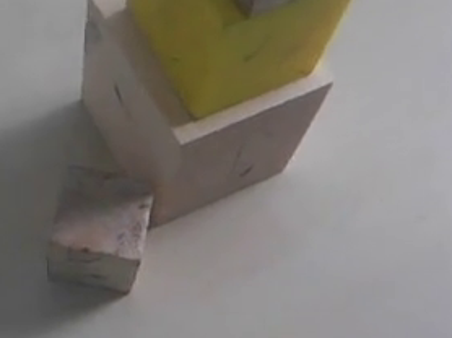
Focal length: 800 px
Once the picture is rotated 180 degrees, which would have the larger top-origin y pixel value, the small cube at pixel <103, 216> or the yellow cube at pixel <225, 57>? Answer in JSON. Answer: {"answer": "the yellow cube"}
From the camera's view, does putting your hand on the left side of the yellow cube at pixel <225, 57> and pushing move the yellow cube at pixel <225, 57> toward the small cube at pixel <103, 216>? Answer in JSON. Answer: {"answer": "no"}
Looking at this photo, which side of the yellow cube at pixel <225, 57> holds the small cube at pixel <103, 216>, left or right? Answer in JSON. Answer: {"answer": "left"}
